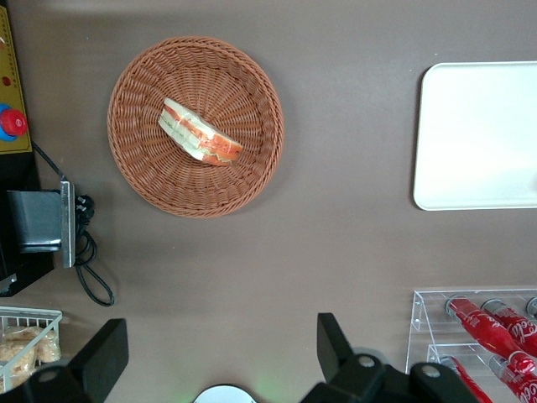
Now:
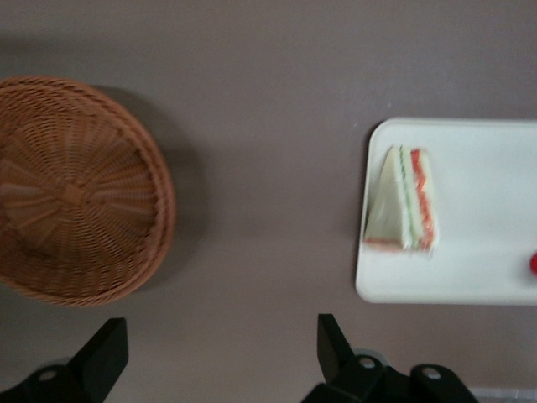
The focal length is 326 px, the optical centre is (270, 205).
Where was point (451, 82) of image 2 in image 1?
[482, 34]
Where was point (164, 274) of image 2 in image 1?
[264, 195]
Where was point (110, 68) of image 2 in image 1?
[229, 33]
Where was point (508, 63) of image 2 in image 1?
[525, 17]
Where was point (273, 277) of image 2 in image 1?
[349, 194]
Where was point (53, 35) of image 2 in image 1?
[188, 10]
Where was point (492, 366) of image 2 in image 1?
[522, 263]
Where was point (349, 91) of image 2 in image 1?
[406, 45]
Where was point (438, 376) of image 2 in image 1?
on the gripper
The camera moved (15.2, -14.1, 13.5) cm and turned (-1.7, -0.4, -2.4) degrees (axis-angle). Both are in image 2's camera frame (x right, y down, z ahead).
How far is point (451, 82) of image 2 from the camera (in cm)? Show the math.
In image 1: (482, 34)
Lens distortion: small
Without the rotation = (482, 34) rotated by (1.7, 0.4, 2.4) degrees = (496, 30)
Shift in y = 30 − 82 = -52 px
Pixels from centre = 30 − 205 = -175 px
Depth = (focal length × move down − pixels from centre × move ahead) ÷ shift = (326 × (-14.1) − (-175) × 13.5) ÷ (-52) = (-4596.6 − (-2362.5)) ÷ (-52) = -2234.1 ÷ (-52) = 43.0 cm
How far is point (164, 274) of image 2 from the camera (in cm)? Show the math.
In image 1: (264, 195)
Lens distortion: small
Without the rotation = (264, 195) rotated by (1.7, 0.4, 2.4) degrees = (267, 185)
Shift in x = 267 − 164 = 103 px
Pixels from centre = 267 − 270 = -3 px
Depth = (focal length × move right − pixels from centre × move ahead) ÷ shift = (326 × 15.2 − (-3) × 13.5) ÷ 103 = (4955.2 − (-40.5)) ÷ 103 = 4995.7 ÷ 103 = 48.5 cm
